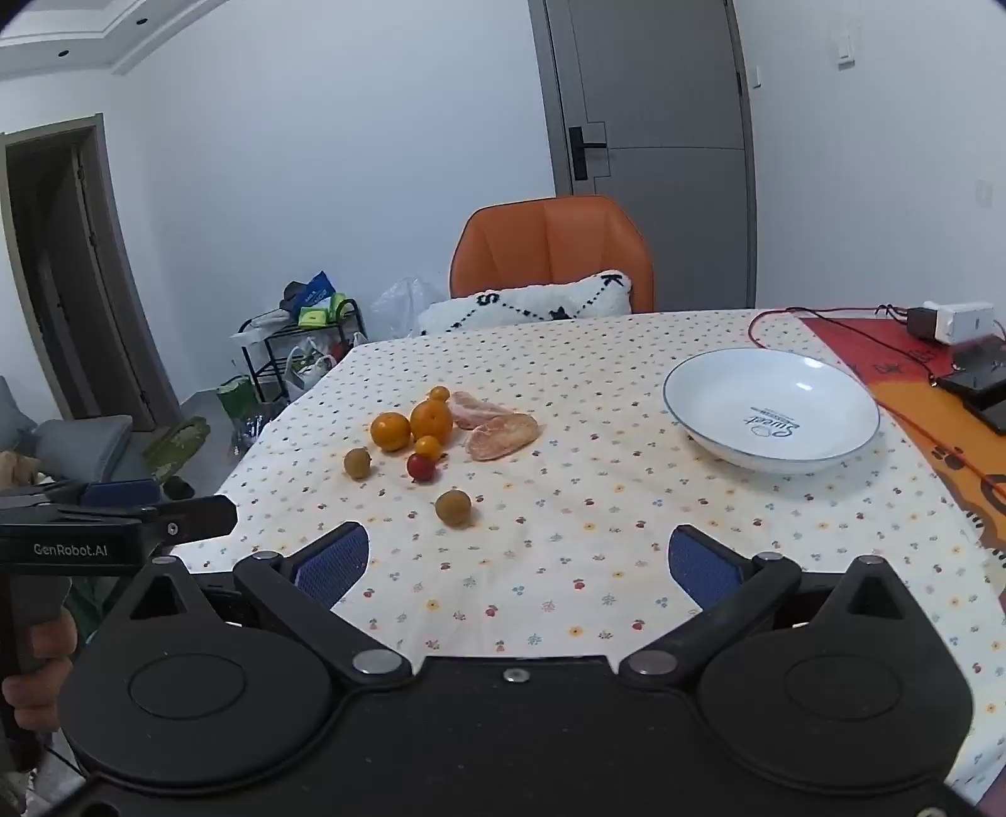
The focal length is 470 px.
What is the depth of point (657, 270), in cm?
195.0
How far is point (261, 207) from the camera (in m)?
1.927
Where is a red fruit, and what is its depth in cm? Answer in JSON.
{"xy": [420, 469], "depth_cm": 39.5}
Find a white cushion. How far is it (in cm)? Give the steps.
Location: (598, 296)
Edge pixels: (423, 311), (630, 291)
Span in the image = √((630 − 423)² + (311 − 291)²) = 208 px
Physical span ≈ 46.4 cm
Distance = focal length × physical span ÷ span in the image = 470 × 46.4 ÷ 208 = 104.8 cm
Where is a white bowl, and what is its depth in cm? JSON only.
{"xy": [766, 410], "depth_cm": 41.2}
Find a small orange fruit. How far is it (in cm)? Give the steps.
Location: (389, 429)
Edge pixels: (370, 432), (410, 432)
Span in the image = 410 − 370 = 40 px
Physical span ≈ 4.0 cm
Distance = focal length × physical span ÷ span in the image = 470 × 4.0 ÷ 40 = 47.0 cm
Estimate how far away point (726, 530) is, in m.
0.297
